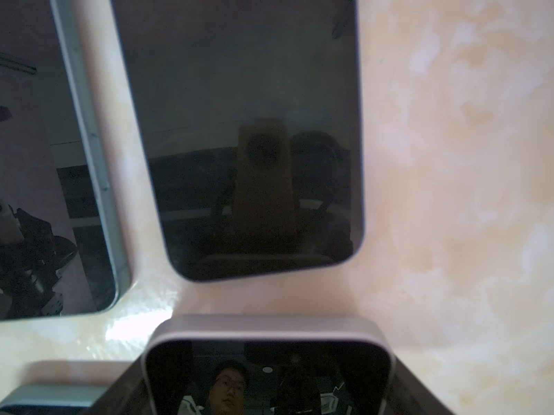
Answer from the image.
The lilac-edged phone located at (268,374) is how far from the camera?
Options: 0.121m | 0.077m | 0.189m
0.077m
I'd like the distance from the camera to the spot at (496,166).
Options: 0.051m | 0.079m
0.079m
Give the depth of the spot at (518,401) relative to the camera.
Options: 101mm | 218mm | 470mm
101mm
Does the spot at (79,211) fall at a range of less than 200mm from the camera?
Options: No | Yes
Yes
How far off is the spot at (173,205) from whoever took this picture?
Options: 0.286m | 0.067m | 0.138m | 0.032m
0.067m
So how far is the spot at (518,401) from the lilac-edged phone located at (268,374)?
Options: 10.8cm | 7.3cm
10.8cm
